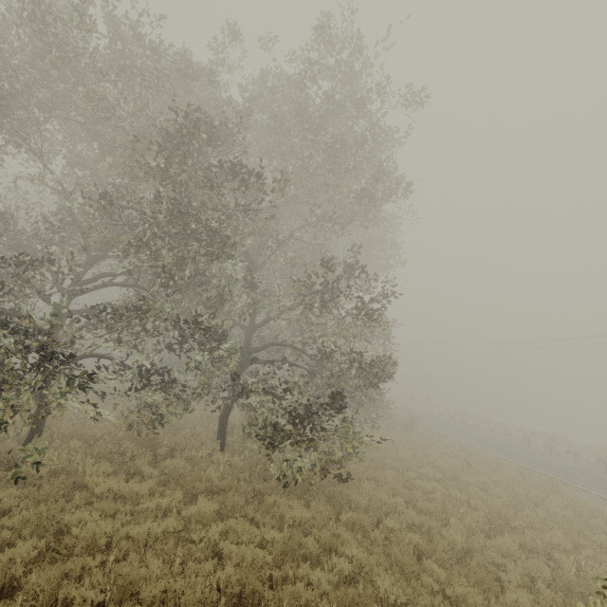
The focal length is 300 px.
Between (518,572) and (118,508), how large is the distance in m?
9.38

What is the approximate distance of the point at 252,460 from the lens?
1108 centimetres

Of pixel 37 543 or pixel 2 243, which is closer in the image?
pixel 37 543

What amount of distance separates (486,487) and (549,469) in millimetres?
9452

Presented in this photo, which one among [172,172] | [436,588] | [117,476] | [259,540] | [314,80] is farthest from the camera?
[314,80]

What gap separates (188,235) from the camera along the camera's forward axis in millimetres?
8352

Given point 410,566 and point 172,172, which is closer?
point 410,566

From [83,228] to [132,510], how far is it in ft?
30.2

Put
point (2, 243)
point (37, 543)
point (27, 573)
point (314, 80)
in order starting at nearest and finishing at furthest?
point (27, 573), point (37, 543), point (314, 80), point (2, 243)

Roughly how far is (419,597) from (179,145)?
1112cm

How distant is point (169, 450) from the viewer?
34.5ft

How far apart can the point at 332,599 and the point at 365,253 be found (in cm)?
1939

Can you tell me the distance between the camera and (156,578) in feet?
15.2

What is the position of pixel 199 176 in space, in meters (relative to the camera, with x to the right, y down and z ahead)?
(-3.03, -3.70, 8.86)

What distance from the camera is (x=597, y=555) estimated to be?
27.1 ft

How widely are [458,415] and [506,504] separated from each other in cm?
3030

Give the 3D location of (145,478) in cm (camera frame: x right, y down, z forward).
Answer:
(-456, 505, 877)

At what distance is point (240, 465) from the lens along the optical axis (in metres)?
10.5

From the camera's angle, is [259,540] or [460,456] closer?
[259,540]

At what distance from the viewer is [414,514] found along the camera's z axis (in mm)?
9023

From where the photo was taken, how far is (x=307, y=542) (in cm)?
693

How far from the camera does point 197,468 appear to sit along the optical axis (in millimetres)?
9852

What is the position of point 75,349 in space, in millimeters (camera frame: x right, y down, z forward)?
(-6112, 1233, 8133)
